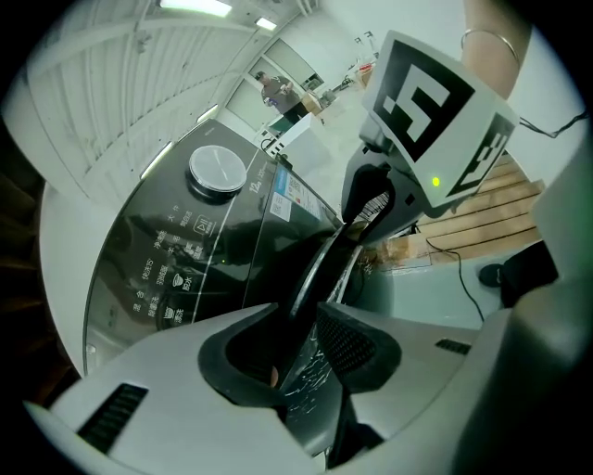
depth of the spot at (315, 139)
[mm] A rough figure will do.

Roughly 1720 millimeters

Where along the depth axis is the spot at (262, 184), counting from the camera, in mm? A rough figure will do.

Roughly 193 millimeters

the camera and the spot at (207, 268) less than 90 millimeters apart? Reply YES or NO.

NO

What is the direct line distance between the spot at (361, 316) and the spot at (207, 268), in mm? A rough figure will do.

Roughly 129 millimeters

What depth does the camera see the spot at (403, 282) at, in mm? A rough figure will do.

Roughly 614 millimeters

